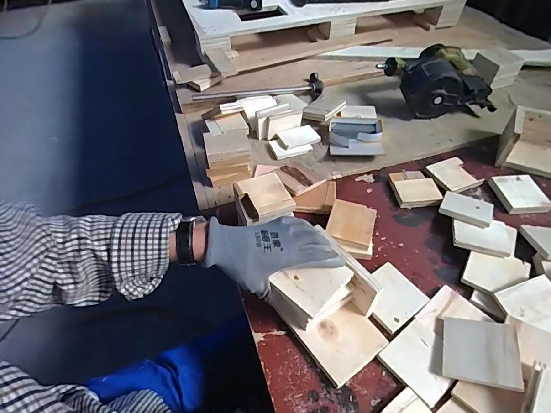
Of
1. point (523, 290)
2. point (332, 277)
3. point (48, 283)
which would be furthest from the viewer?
point (523, 290)

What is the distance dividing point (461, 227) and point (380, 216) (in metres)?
0.144

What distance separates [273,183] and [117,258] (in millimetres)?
296

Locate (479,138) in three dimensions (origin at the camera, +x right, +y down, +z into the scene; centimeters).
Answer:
(49.6, -16.3, 82.1)

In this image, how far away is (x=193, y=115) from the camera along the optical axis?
2.907ft

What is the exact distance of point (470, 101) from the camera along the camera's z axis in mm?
849

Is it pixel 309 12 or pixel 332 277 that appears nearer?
pixel 332 277

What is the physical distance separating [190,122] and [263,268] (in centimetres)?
57.4

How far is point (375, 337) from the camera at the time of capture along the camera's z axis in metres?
0.497

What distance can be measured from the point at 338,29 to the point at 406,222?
719mm

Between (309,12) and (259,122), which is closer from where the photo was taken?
(259,122)

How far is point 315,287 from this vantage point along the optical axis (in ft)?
1.475

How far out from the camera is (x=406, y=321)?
51.5 centimetres

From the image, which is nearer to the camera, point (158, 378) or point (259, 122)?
point (158, 378)

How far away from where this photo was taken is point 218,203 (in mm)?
703

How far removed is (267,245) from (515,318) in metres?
0.388

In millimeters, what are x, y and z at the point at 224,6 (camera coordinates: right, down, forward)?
(-156, -609, 1038)

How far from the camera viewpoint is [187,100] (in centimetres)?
87.8

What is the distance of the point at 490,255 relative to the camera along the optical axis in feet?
1.874

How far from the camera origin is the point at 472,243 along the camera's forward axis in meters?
0.585

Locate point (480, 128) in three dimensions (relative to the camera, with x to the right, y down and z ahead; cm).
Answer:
(52.0, -19.8, 85.6)

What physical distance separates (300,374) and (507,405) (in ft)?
0.863

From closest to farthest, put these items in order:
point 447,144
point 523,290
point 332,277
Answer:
point 332,277 → point 523,290 → point 447,144
